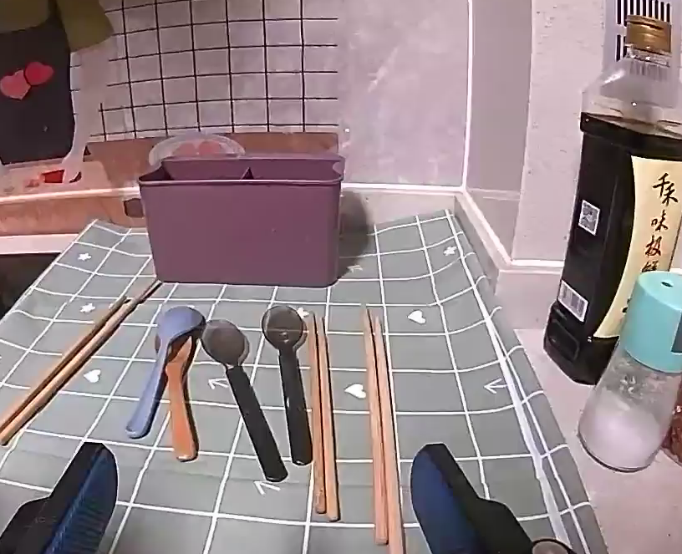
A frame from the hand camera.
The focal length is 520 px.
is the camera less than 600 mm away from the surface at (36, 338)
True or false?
true
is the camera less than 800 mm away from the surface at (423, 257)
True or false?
true
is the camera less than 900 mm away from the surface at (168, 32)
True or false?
true
